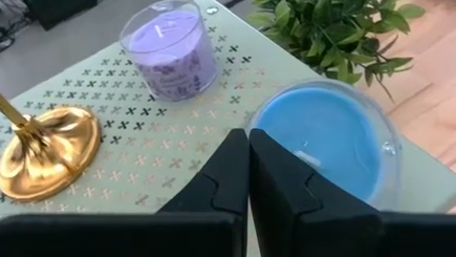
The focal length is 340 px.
> Assuming the blue disc stays put, should the lilac candle be carried down or up in the picture to reach it?
down
> In this gripper camera view, is the lilac candle narrow enough to fit between fingers that open to 0.02 metres?
no
> Does the blue disc lie closer to the camera than the lilac candle, or farther from it?
closer
> Compared with the lilac candle, is the blue disc further right or left in the photo?
right
